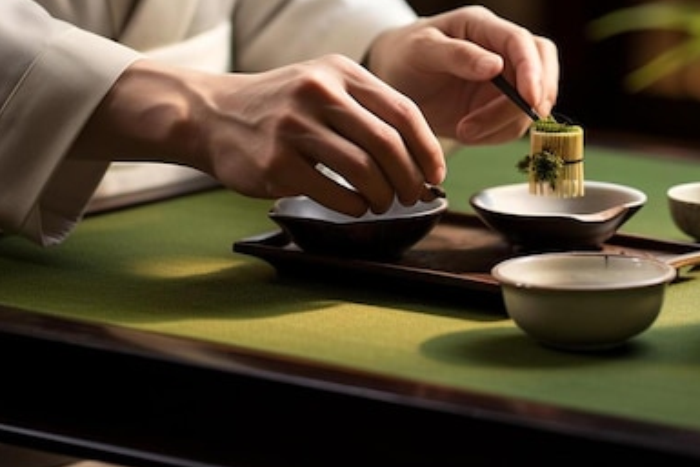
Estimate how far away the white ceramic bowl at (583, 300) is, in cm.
161.2
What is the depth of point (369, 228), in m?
1.787
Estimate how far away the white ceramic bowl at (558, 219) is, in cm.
180.8
